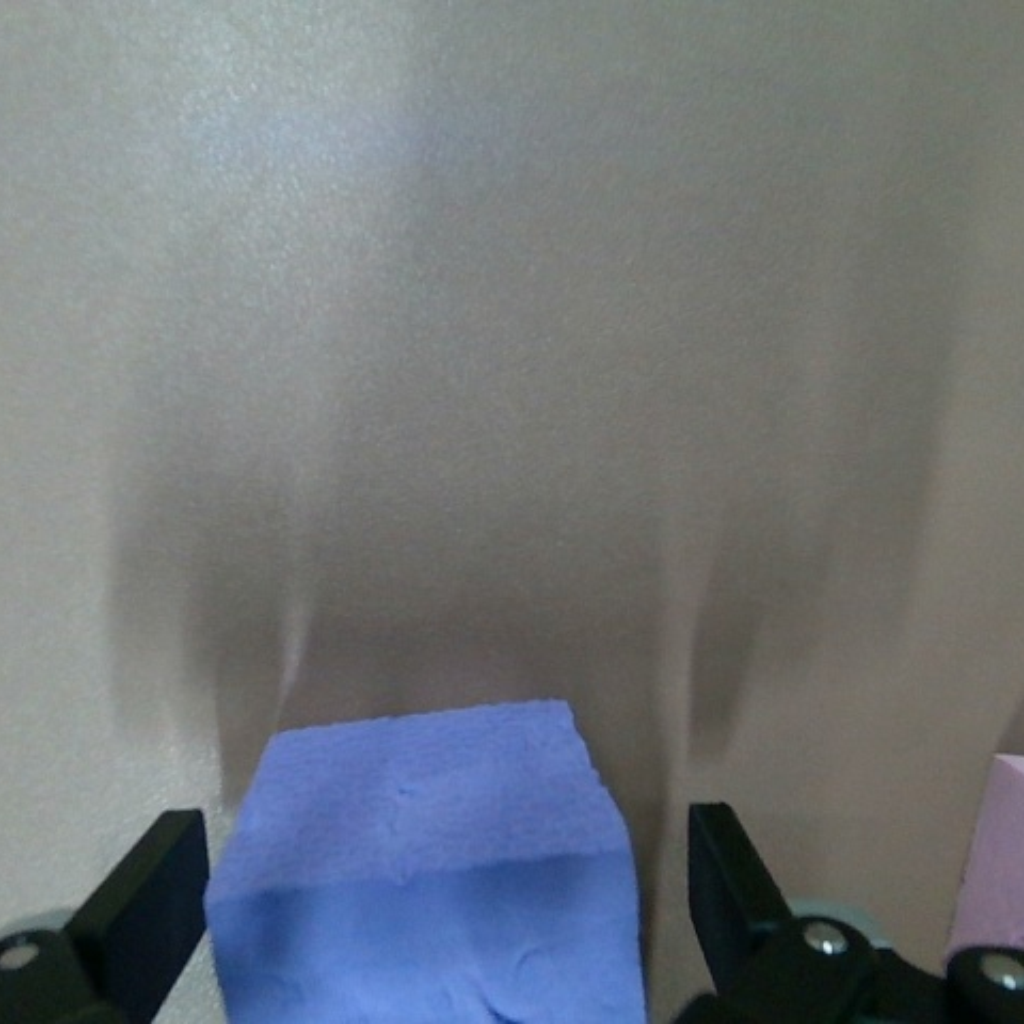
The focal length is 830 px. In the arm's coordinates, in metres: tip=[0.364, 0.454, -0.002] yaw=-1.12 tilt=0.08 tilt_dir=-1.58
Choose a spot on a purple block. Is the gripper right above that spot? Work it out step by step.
Purple block: at (425, 869)
Spot straight below the gripper: (449, 809)
Offset right in the picture ≈ -0.003 m
Offset up in the picture ≈ 0.024 m, ignoring height (the point only appears below the landing spot because of the viewpoint)
Picture right, in the arm's axes = (cos(yaw), sin(yaw)) = (cos(-1.12), sin(-1.12)) = (0.436, -0.900)
Picture up, in the arm's axes = (-sin(yaw), cos(yaw)) = (0.900, 0.436)
Move = offset right · picture right + offset up · picture up = -0.003 · (0.436, -0.900) + 0.024 · (0.900, 0.436) = (0.020, 0.013) m
Goal = tip + move = (0.364, 0.454) + (0.020, 0.013) = (0.384, 0.467) m
Distance to move = √(0.020² + 0.013²) = 0.024 m
Lined up (within 0.02 m)? 0.024 ≥ 0.02, so no
